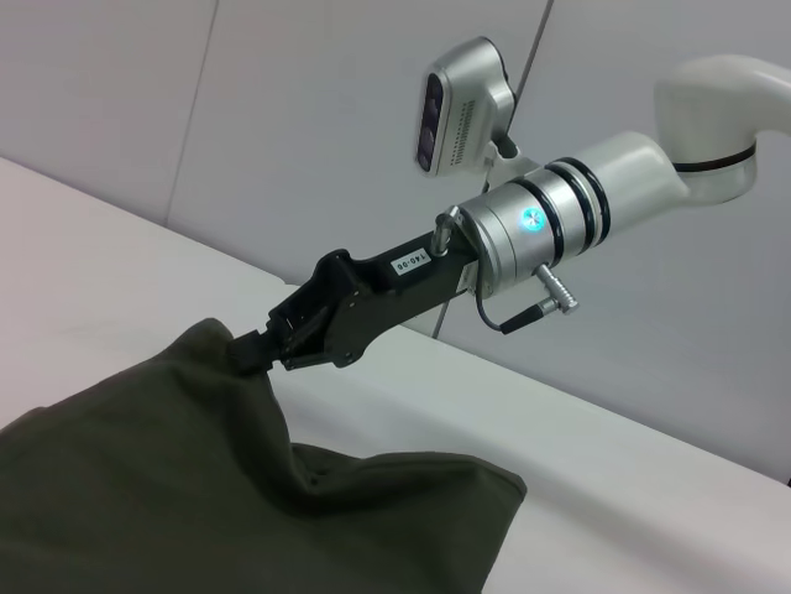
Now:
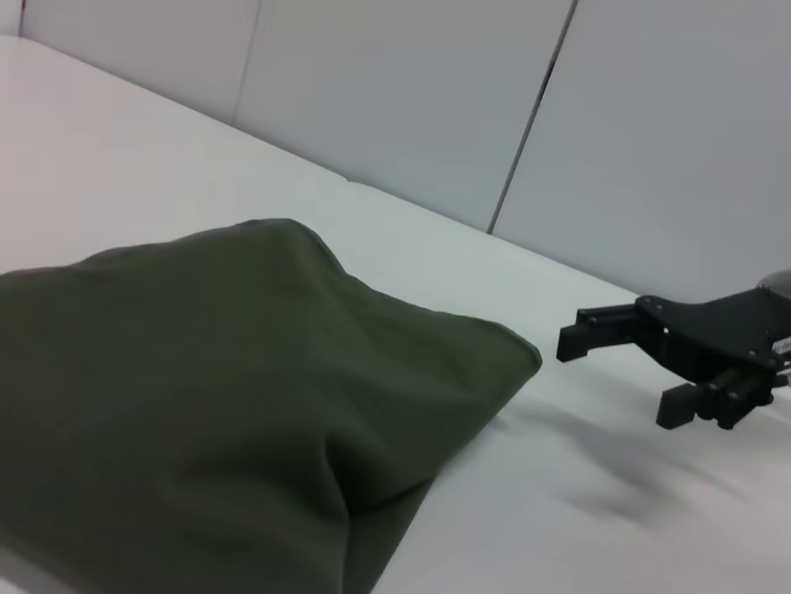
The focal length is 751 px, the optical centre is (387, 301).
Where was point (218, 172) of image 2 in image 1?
[148, 284]
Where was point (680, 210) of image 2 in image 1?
[625, 317]
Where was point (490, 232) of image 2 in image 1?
[435, 336]
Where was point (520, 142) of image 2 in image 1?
hidden
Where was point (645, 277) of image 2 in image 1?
[594, 384]
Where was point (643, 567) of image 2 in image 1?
out of view
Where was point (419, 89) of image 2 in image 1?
[360, 193]
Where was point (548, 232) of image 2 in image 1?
[494, 337]
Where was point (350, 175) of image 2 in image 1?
[289, 277]
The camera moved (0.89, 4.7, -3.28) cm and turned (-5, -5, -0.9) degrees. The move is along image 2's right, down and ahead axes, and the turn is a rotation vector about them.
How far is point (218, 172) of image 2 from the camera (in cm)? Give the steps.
Match in image 1: (148, 284)
Lens distortion: small
With the camera's turn undone = (148, 284) rotated by (5, 5, 0.9) degrees = (218, 216)
Parallax in y = 216 - 172 = 44 px
Pixels from centre = 216 - 301 = -85 px
Depth = (focal length * move down - pixels from centre * move ahead) / parallax = (751 * 4.7 - (-85) * (-3.28)) / 44 = (3529.7 - 278.8) / 44 = 3250.9 / 44 = 73.9 cm
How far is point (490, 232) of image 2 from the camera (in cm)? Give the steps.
Match in image 1: (435, 336)
Lens distortion: small
With the camera's turn undone = (435, 336) rotated by (5, 5, 0.9) degrees = (501, 272)
Parallax in y = 272 - 232 = 40 px
Pixels from centre = 272 - 301 = -29 px
Depth = (focal length * move down - pixels from centre * move ahead) / parallax = (751 * 4.7 - (-29) * (-3.28)) / 40 = (3529.7 - 95.12) / 40 = 3434.58 / 40 = 85.9 cm
